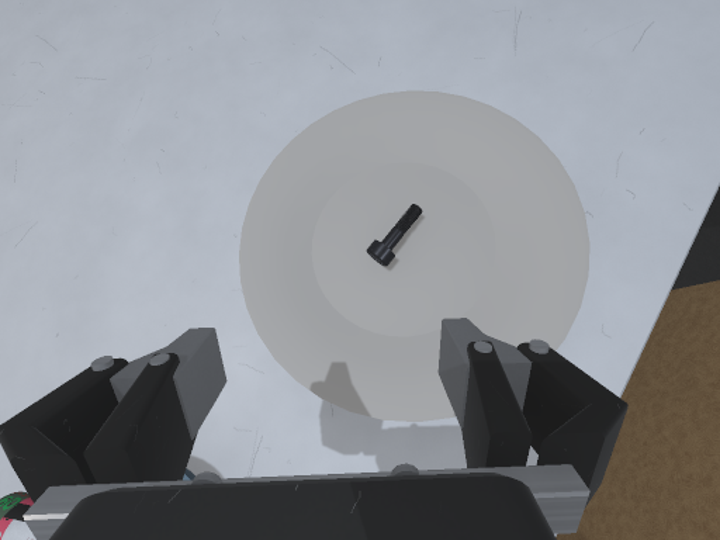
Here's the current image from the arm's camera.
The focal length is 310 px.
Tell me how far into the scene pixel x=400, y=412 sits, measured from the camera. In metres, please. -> approx. 0.185 m
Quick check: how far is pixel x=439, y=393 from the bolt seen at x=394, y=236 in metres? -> approx. 0.105 m
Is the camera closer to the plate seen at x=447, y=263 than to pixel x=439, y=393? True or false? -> false
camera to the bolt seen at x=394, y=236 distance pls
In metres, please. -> approx. 0.214 m
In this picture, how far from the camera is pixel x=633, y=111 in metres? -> approx. 0.226 m
